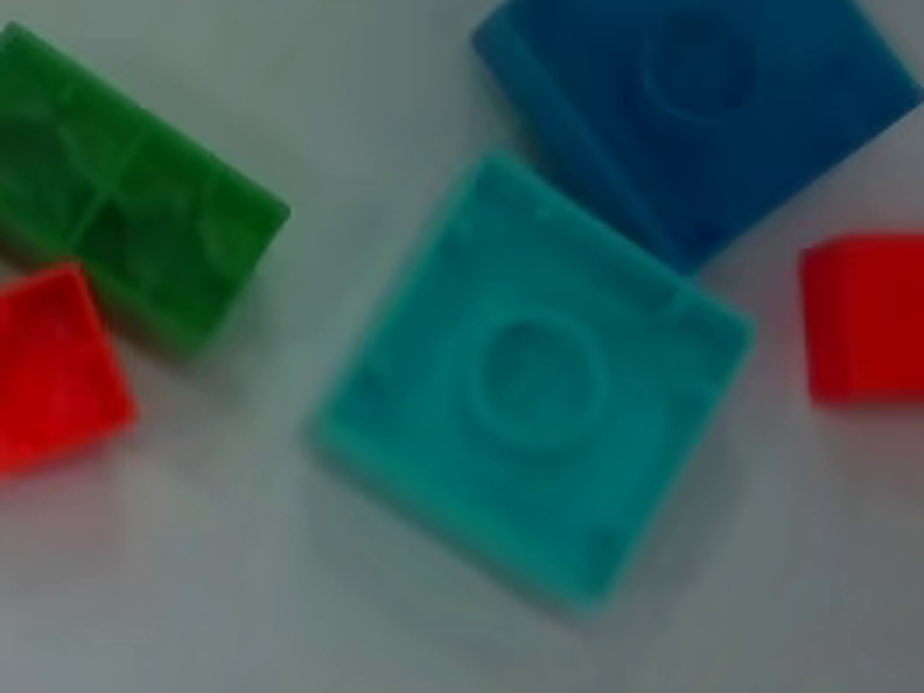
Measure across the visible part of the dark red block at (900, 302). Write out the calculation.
True size ≈ 1.6 cm
Endpoints: (897, 237), (906, 397)
Apparent size = √((906 − 897)² + (397 − 237)²) = 160 px
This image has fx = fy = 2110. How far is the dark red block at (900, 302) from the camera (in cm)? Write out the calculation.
Distance = focal length × true size ÷ apparent size = 2110 × 1.6 ÷ 160 = 21.1 cm
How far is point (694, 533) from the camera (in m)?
0.210
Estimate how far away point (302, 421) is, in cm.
20.6
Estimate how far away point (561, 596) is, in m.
0.207
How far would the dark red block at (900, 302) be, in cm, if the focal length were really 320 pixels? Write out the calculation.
Distance = focal length × true size ÷ apparent size = 320 × 1.6 ÷ 160 = 3.2 cm
